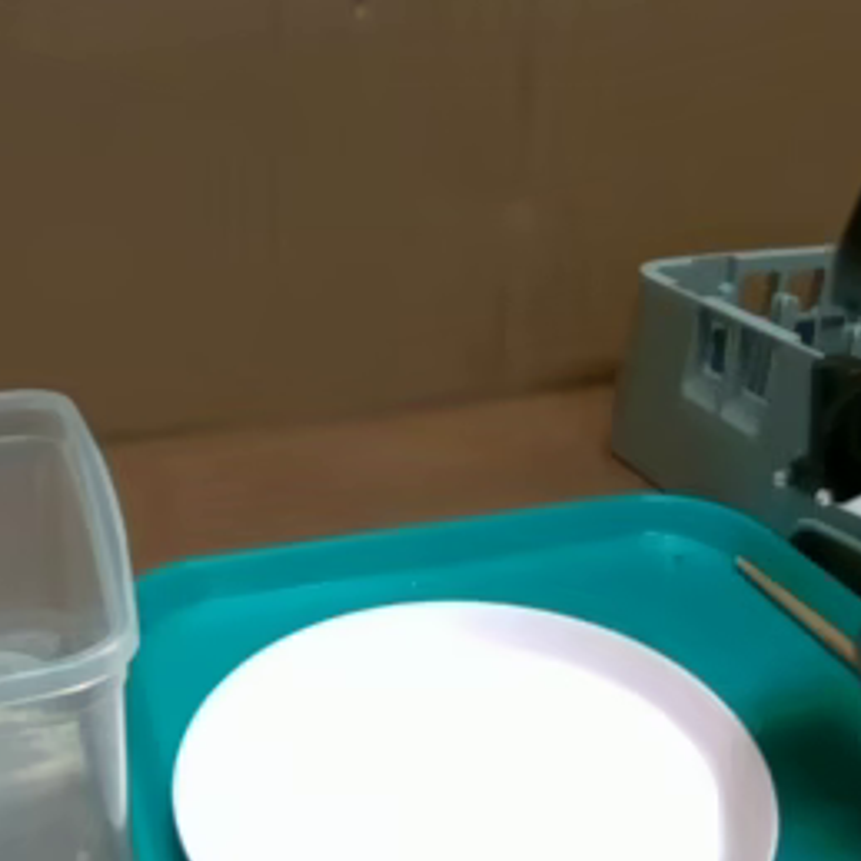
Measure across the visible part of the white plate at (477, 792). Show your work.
Real size: about 18.5 cm
Edge pixels: (183, 846), (762, 762)
Size in the image = sqrt((762 - 183)^2 + (846 - 762)^2) = 585 px
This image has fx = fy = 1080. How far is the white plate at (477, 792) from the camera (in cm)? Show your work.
Depth = focal length * real size / size in the image = 1080 * 18.5 / 585 = 34.2 cm
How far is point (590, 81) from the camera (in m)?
0.606
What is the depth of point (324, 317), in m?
0.615
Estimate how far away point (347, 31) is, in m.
0.550
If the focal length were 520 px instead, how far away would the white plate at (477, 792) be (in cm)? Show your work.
Depth = focal length * real size / size in the image = 520 * 18.5 / 585 = 16.4 cm
